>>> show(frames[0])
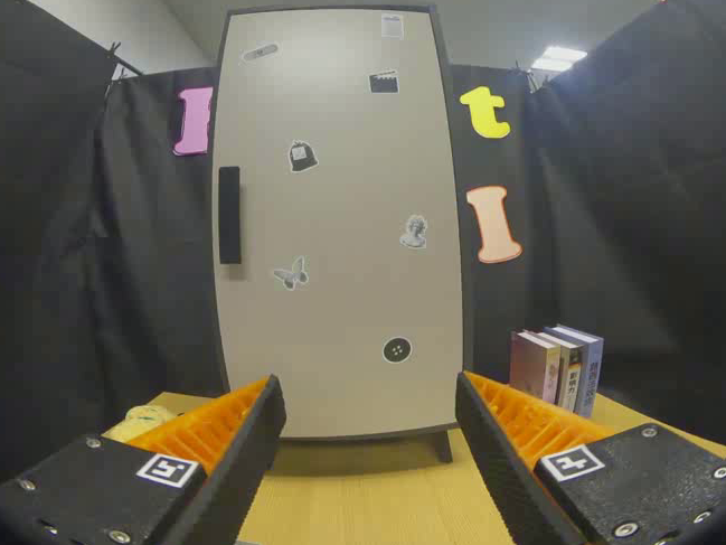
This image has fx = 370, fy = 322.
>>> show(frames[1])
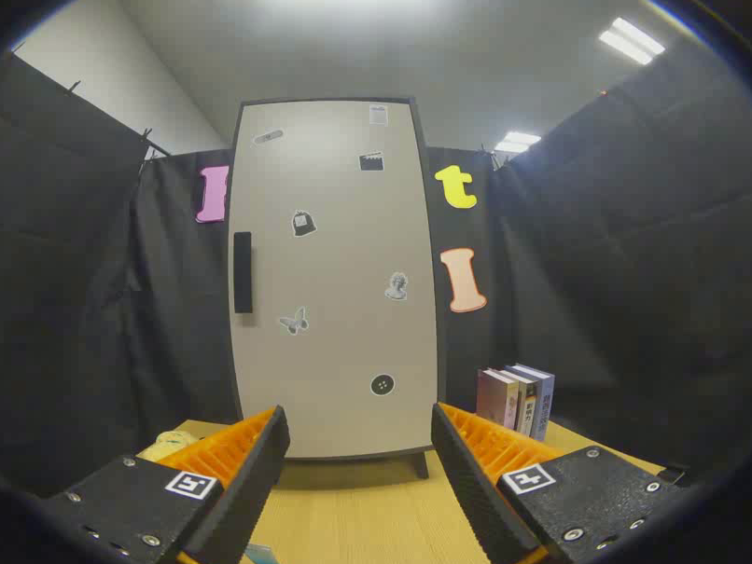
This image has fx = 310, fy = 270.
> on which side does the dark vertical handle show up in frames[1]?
left
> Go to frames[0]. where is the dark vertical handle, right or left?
left
